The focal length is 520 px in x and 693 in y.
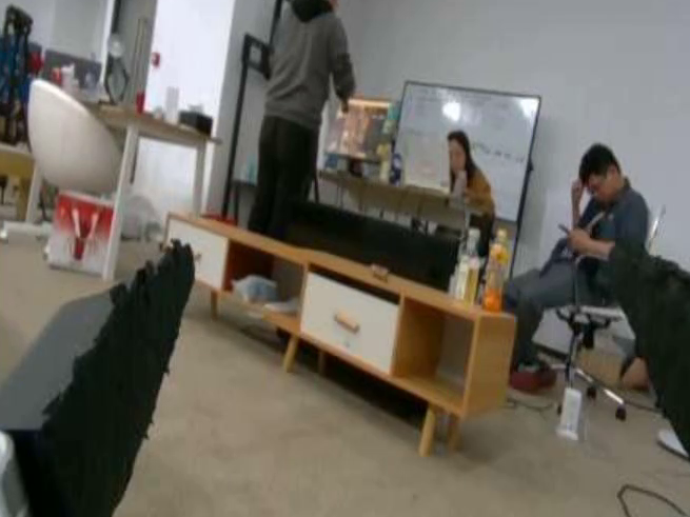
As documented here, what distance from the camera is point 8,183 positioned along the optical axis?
4127 millimetres

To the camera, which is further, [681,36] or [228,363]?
[681,36]

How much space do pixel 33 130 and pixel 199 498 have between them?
268.6cm

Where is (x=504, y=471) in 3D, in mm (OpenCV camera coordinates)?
(540, 540, 1704)

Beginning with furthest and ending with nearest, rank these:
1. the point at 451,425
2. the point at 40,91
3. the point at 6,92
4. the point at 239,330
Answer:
the point at 6,92 > the point at 40,91 > the point at 239,330 > the point at 451,425

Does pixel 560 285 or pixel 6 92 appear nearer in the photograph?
pixel 560 285

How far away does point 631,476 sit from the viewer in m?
1.92

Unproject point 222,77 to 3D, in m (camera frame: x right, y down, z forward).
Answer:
(-1.015, -1.140, 4.310)

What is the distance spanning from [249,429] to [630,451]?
1.72 meters

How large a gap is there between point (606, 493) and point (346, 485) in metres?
0.98

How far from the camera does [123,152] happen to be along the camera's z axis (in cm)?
324.1

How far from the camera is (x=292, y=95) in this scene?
303.6 cm

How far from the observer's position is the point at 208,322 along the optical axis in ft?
8.30

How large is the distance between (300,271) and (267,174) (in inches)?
35.64

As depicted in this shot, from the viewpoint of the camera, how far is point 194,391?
5.618ft

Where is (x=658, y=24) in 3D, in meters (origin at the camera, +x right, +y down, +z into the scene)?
(2.466, -1.379, 3.901)

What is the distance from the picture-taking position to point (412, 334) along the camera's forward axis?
5.875 ft

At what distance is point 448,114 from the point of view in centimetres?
495.3

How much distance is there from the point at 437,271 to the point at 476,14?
363.6 cm

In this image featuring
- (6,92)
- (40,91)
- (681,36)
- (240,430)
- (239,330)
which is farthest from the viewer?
(6,92)

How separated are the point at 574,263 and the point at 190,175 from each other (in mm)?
2968

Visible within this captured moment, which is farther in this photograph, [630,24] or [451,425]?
[630,24]

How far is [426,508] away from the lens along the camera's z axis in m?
1.35
